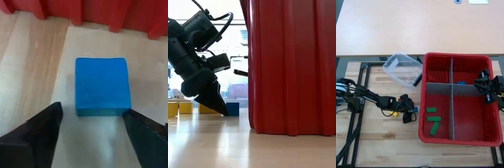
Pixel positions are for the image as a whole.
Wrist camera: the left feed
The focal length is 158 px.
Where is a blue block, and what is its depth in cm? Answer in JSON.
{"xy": [102, 85], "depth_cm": 9.2}
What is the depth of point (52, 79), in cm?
12.0
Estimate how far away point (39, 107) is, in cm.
11.3
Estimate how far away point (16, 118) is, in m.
0.111
